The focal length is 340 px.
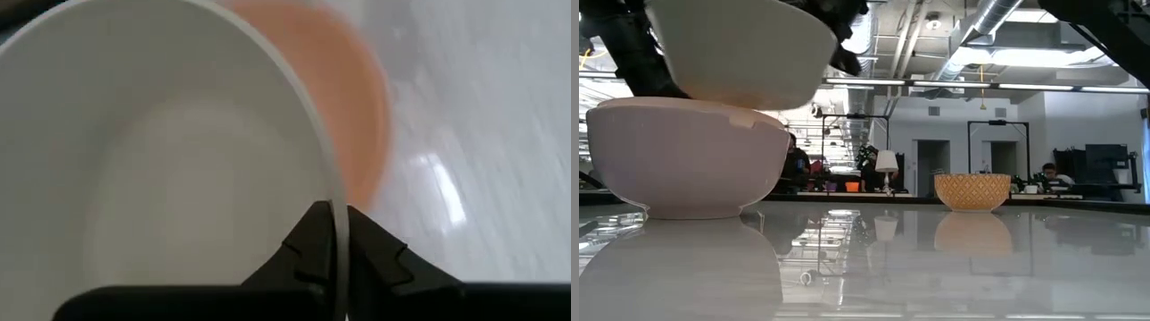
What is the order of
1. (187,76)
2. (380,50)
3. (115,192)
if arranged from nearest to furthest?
1. (187,76)
2. (115,192)
3. (380,50)

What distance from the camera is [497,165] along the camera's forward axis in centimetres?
26.6

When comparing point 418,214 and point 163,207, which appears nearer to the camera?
point 163,207

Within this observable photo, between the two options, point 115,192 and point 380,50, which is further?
point 380,50

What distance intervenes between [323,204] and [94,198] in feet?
0.376

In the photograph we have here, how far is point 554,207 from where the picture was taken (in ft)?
0.821

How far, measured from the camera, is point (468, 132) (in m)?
0.276

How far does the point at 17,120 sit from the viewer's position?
13.8 cm

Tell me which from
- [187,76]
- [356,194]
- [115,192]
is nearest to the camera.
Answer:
[187,76]

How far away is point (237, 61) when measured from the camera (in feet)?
0.400

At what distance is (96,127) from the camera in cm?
15.2

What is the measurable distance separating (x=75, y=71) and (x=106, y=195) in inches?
2.19

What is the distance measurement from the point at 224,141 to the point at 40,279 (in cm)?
9.9

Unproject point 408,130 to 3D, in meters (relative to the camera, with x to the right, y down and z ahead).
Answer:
(0.107, -0.026, 0.290)

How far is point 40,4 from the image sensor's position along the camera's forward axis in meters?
0.407

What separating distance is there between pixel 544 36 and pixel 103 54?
1.079 ft

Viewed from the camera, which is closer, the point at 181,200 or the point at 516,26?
the point at 181,200

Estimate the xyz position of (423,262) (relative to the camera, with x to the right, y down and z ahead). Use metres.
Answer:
(0.027, 0.020, 0.066)

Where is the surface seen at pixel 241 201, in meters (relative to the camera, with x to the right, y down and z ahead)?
(-0.018, 0.017, 0.141)

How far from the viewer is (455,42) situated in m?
0.293

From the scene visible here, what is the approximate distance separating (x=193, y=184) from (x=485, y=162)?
0.237 meters

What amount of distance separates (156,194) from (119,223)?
23mm

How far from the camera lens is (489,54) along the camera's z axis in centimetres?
28.4
